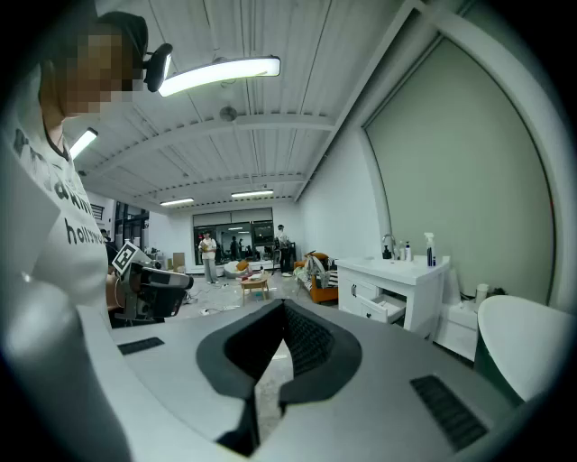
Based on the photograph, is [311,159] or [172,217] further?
[172,217]

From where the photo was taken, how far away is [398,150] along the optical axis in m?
1.069

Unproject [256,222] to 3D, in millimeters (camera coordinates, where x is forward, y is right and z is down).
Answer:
(4648, -1052, -418)

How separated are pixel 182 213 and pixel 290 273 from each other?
4.496 meters

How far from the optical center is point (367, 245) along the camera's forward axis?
1602 millimetres

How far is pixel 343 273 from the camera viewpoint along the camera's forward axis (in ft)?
4.433

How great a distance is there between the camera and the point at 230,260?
4486mm

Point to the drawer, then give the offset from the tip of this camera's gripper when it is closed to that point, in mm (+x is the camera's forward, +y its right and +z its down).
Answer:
(385, 310), offset (484, 547, 365)

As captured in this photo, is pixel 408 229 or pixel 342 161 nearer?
pixel 408 229

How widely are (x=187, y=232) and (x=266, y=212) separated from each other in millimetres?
3028

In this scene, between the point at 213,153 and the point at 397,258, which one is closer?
the point at 397,258

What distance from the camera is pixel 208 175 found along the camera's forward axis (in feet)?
9.864

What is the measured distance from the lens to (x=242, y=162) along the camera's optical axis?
2741 millimetres

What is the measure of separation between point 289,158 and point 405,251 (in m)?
2.745

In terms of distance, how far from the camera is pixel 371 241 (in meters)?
1.512

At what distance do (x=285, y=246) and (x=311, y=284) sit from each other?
263.5 centimetres

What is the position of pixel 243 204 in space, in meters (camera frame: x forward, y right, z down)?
(4.636, -1.519, -1.067)

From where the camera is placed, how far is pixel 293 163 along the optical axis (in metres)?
2.987
